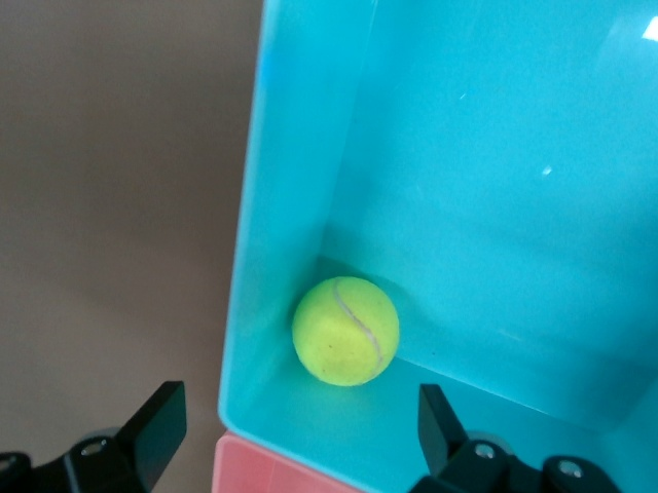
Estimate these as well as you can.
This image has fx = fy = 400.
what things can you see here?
there's a yellow-green tennis ball, a blue plastic bin, part of something pink, and two black gripper fingers.

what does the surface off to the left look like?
a plain brownish-grey surface

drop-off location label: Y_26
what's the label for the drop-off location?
the drop-off location label is Y_26.

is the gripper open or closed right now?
it's open

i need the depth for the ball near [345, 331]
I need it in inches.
About 8.8 inches from the camera.

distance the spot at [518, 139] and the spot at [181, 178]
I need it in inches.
Best guess: 8.1 inches.

